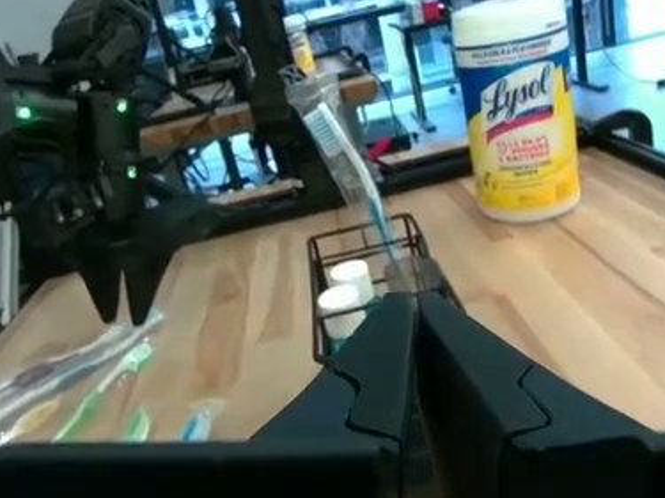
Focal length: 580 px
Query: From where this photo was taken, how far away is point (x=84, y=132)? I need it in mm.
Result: 478 millimetres
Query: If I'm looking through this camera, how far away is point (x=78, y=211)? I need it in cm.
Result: 48.6 centimetres
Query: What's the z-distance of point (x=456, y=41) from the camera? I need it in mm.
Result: 535 millimetres
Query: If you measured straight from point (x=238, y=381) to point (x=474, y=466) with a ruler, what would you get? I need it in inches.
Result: 15.2 inches
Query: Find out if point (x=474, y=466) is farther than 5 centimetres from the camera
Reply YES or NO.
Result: YES
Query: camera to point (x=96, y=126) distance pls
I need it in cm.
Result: 47.6 centimetres
